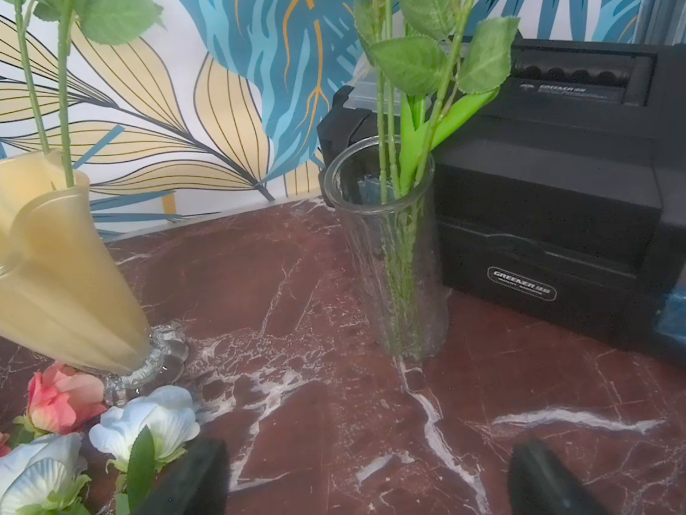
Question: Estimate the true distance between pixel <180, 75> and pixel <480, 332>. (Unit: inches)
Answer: 17.8

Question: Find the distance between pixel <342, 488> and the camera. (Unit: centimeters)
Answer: 36.0

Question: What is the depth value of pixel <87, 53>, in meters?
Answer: 0.488

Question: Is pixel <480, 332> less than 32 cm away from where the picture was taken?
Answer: no

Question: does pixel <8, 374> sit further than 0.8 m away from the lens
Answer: no

